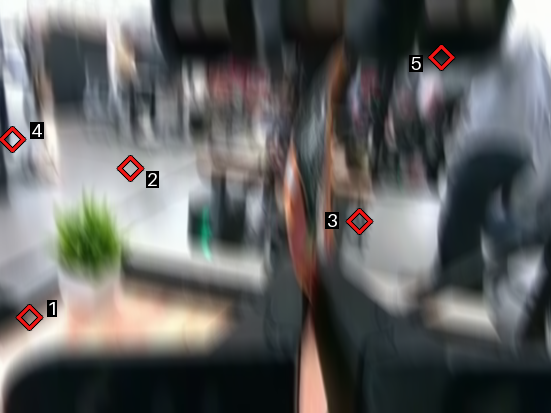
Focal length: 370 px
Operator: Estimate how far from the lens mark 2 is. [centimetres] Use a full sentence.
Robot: The range from the camera to mark 2 is 453 centimetres.
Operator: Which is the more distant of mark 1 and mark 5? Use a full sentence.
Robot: In this photo, of mark 1 and mark 5, the more distant one is mark 1.
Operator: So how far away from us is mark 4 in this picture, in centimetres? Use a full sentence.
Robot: In camera coordinates, mark 4 has a depth of 415 centimetres.
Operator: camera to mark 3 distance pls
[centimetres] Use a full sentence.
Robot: The depth at mark 3 is 344 centimetres.
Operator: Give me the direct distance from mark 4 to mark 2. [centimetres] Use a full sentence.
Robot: A string stretched from mark 4 to mark 2 would measure 126 centimetres.
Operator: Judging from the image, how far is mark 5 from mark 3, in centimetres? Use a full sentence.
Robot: distance from mark 5 to mark 3 is roughly 332 centimetres
